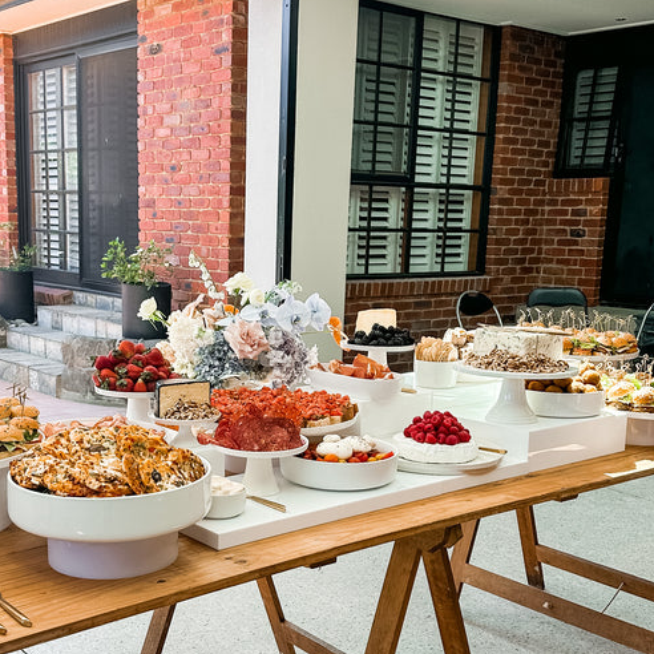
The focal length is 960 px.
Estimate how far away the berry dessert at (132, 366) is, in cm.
214.5
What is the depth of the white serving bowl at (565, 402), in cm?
243.9
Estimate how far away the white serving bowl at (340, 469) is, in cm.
187.9
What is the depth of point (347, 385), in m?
2.365
